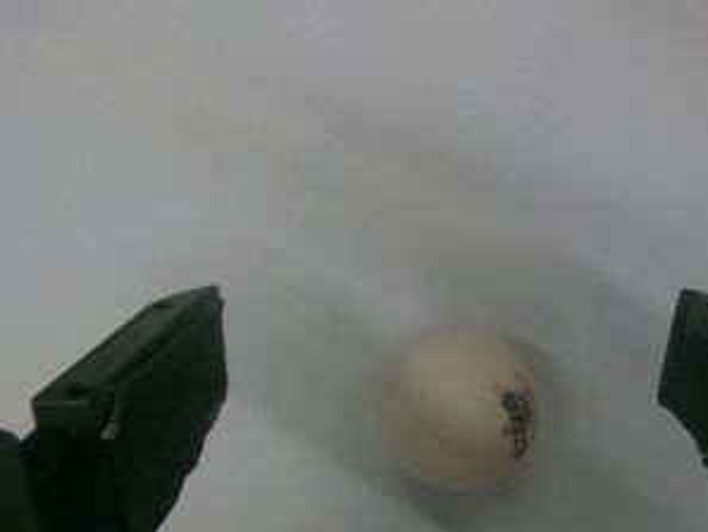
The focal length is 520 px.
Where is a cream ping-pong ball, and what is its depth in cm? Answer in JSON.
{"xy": [458, 416], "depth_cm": 11.6}
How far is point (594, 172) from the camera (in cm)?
17.6
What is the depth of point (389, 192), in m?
0.176
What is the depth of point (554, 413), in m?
0.151
